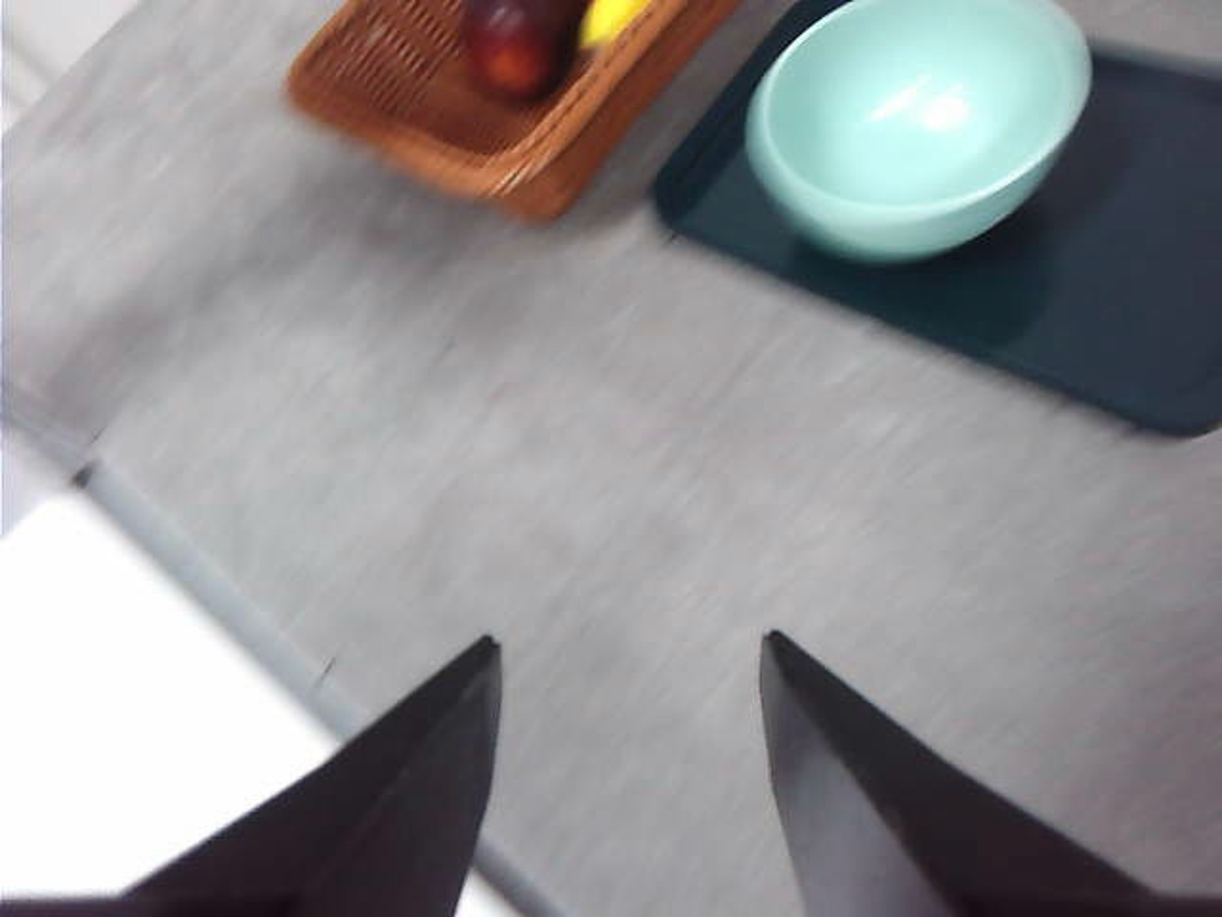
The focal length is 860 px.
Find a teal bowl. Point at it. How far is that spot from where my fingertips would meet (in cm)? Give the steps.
Where the fingertips would meet: pixel (633, 662), depth ≈ 12.3 cm
Teal bowl: pixel (909, 119), depth ≈ 39.0 cm
Forward = object depth − fingertip depth = 39.0 − 12.3 = 26.7 cm
Right of the fingertips ≈ 12.7 cm
Down from the fingertips ≈ -18.2 cm
Straight-line distance = √(forward² + right² + down²) = √(26.7² + 12.7² + (-18.2)²) = 34.7 cm
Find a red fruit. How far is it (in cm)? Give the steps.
Pixel: (520, 42)
Edge pixels: (466, 49), (575, 49)
Span in pixels = 575 − 466 = 109 px
Physical span ≈ 5.8 cm
Distance = focal length × physical span / span in pixels = 860 × 5.8 / 109 = 45.8 cm
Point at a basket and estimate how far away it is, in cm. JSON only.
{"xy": [384, 77], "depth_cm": 50.1}
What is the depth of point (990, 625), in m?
0.299
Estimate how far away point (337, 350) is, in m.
0.456
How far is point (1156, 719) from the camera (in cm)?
27.2
